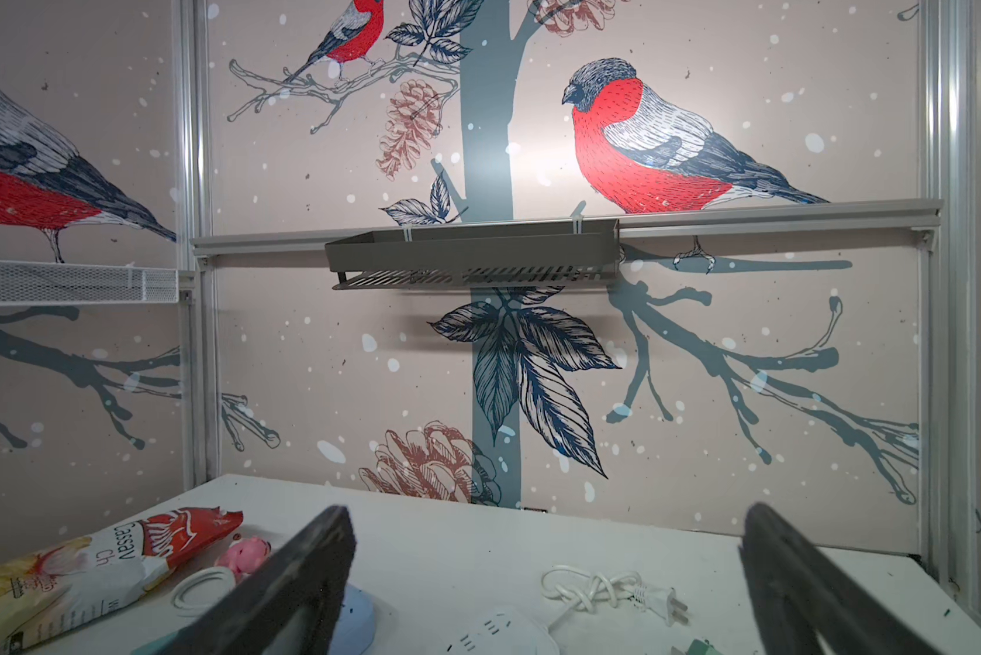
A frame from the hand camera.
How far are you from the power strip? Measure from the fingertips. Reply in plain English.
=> About 358 millimetres straight-line.
